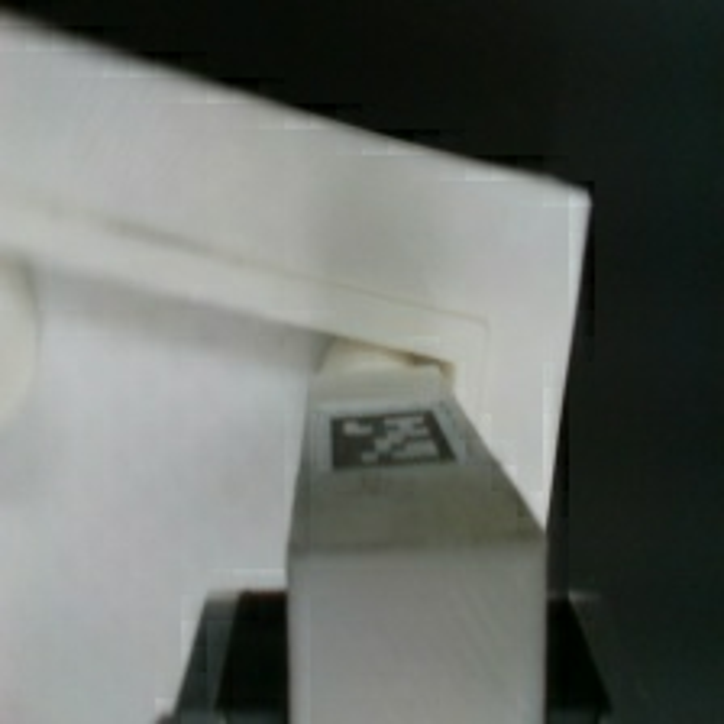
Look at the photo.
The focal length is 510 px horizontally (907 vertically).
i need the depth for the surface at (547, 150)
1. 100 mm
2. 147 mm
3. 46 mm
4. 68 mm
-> 2
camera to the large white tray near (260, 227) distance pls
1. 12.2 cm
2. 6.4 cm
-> 1
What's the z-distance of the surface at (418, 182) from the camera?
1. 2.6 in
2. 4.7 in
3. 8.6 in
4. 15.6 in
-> 2
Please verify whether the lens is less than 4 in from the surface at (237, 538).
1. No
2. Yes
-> 1
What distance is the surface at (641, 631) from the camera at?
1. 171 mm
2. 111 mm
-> 1
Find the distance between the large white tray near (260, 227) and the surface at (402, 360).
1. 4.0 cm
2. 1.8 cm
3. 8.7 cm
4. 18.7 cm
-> 1
